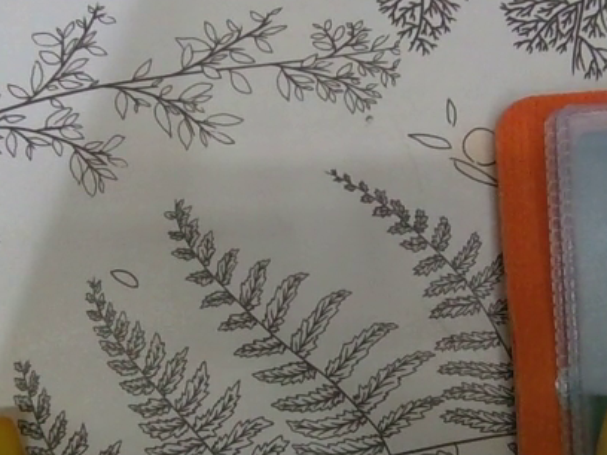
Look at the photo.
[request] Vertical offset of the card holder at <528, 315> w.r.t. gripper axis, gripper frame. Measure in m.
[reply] In the eye-in-hand camera, the up/down gap between the gripper's aim and the card holder at <528, 315> is 0.016 metres up.
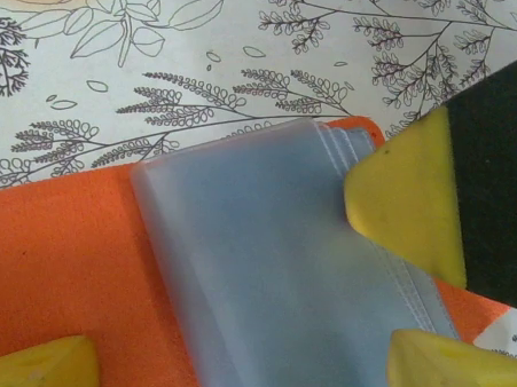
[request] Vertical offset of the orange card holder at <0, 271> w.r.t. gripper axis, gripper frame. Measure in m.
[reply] In the eye-in-hand camera, the up/down gap between the gripper's aim and the orange card holder at <0, 271> is 0.014 metres up.
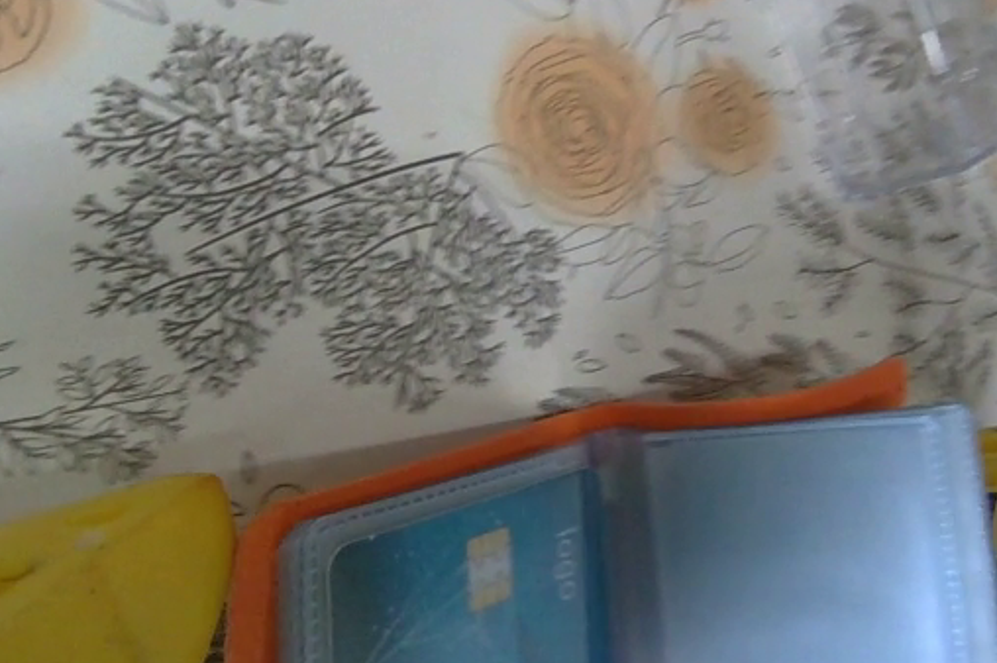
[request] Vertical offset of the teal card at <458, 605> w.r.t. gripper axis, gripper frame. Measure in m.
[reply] In the eye-in-hand camera, the up/down gap between the gripper's aim and the teal card at <458, 605> is 0.035 metres down.
